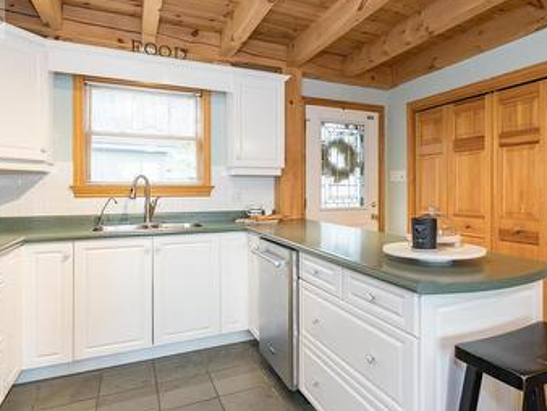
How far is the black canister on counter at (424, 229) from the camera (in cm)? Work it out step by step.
Edge pixels: (424, 213), (424, 249)
Physical size ≈ 15.2 cm
Size in the image = 249 - 213 = 36 px
Focal length ≈ 380 px
Depth = focal length × physical size / size in the image = 380 × 15.2 / 36 = 160.4 cm
